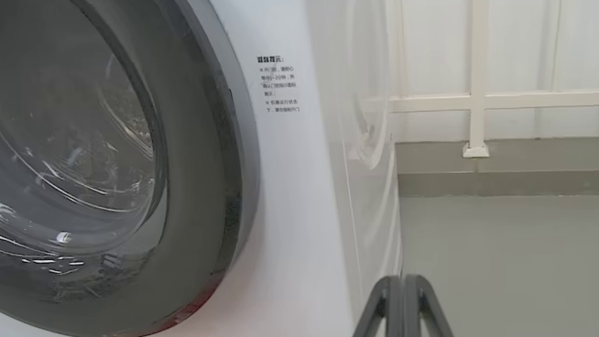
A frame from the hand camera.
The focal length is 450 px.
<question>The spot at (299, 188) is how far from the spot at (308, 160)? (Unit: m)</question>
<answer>0.031 m</answer>
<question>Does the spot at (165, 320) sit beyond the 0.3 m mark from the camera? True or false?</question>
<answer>True</answer>
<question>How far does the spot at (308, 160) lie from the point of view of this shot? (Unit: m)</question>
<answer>0.447 m</answer>
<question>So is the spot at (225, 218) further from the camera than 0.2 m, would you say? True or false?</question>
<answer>True</answer>
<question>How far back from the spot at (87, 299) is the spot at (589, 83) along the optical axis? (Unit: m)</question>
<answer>0.757 m</answer>
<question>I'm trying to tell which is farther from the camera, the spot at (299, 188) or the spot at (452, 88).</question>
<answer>The spot at (452, 88)</answer>
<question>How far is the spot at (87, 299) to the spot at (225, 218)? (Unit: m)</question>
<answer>0.241 m</answer>
